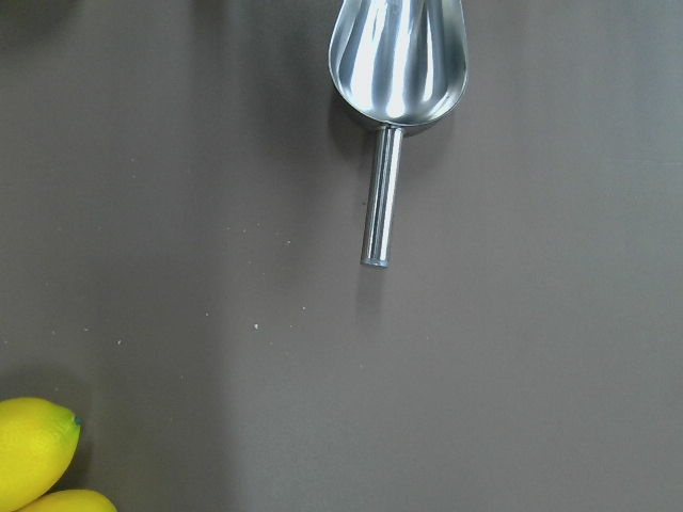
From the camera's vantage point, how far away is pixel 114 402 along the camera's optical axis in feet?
1.158

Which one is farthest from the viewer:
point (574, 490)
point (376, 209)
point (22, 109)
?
point (574, 490)

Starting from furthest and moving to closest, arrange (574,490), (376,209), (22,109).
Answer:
(574,490), (22,109), (376,209)

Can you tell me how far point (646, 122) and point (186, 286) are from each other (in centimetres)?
38.1

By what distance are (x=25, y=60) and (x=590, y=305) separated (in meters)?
0.460

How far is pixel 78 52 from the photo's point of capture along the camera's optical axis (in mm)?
355

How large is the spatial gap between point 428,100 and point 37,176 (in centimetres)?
28.4

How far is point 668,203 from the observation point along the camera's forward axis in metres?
0.394

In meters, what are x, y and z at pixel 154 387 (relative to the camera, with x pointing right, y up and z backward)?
(-0.136, -0.096, -0.356)

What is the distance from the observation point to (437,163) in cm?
37.7

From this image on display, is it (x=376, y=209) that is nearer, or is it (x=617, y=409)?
(x=376, y=209)

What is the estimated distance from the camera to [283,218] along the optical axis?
1.201 ft

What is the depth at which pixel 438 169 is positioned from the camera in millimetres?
377

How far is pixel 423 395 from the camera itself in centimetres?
37.4

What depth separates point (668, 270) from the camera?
1.289ft

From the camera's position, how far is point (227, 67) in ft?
1.195

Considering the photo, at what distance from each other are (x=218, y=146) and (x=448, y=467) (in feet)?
0.973

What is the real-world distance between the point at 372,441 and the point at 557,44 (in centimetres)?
33.9

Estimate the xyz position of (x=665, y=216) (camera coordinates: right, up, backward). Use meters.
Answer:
(0.258, 0.031, -0.393)

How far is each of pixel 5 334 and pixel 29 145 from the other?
0.135m

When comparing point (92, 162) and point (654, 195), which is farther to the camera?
point (654, 195)

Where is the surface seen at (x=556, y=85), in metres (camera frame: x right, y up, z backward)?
(0.168, 0.132, -0.387)

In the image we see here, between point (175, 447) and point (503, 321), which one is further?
point (503, 321)
